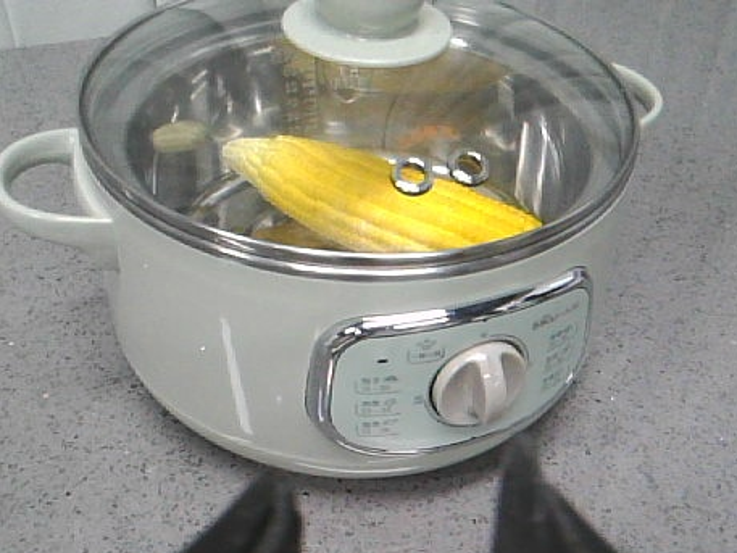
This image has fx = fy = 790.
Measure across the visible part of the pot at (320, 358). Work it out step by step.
True size: about 24.0 cm
Opposite edges: (49, 131), (599, 299)
Size in the image = sqrt((599 - 49)^2 + (299 - 131)^2) = 575 px
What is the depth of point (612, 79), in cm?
36.2
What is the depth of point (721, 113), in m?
0.638
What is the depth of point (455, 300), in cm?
27.6
